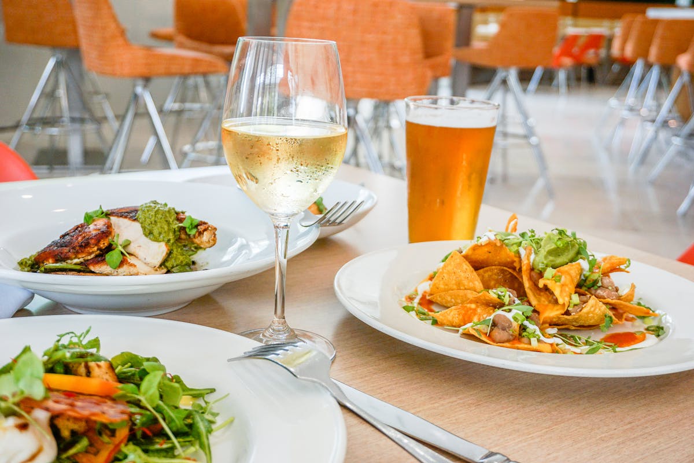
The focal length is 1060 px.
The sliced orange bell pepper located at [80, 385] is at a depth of 578 mm.
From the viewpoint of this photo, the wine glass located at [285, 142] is 722 mm away.
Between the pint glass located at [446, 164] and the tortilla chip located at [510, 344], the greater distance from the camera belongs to the pint glass.
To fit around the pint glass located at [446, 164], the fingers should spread 77 mm.
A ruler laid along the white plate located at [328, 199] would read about 194 mm.
